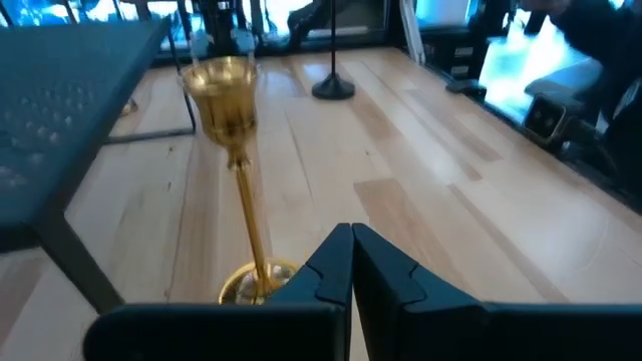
Compared with the jaws, the gold cup at pixel (219, 79) is off to the left.
Counting only the direction the gripper points, the gold cup at pixel (219, 79) is ahead of the jaw tips by 3.6 cm.
On the wrist cam picture, the gold cup at pixel (219, 79) is away from where the fingers aim, vertically, by 5.1 cm up.
